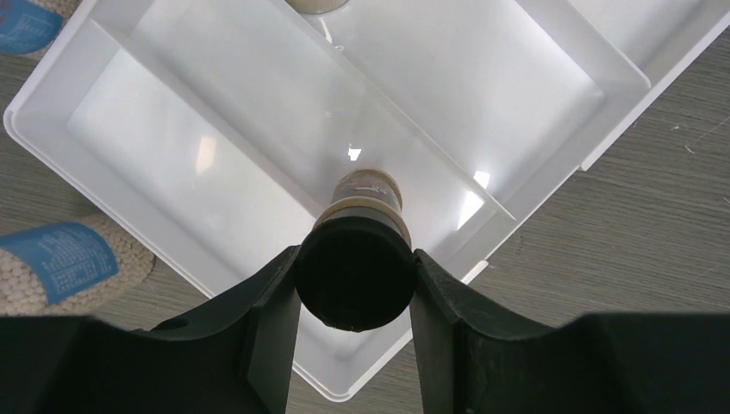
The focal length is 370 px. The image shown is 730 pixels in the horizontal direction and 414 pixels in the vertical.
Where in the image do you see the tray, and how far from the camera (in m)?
(172,113), 0.248 m

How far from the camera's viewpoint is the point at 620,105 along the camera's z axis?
218 millimetres

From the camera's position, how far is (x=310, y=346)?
264 mm

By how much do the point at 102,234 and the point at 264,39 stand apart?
0.158 m

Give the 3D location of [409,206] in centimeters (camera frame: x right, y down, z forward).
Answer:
(3.1, 0.0, 25.5)

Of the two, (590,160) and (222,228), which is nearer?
(590,160)

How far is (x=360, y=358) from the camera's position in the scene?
0.258 meters

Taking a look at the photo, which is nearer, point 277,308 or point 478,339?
point 478,339

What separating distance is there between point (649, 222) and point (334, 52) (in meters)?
0.243

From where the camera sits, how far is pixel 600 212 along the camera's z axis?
25.6 cm

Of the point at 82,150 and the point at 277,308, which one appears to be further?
the point at 82,150

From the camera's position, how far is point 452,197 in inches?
9.98

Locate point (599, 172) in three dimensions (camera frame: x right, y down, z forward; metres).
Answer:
(0.158, -0.024, 0.252)

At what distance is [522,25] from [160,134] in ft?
0.811

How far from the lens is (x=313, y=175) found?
25.3 cm

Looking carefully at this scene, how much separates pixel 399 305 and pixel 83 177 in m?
0.217

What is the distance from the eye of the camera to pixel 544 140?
0.246 m

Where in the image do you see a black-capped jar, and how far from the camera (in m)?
[355, 285], 0.124 m

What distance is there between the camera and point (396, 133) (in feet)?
0.812
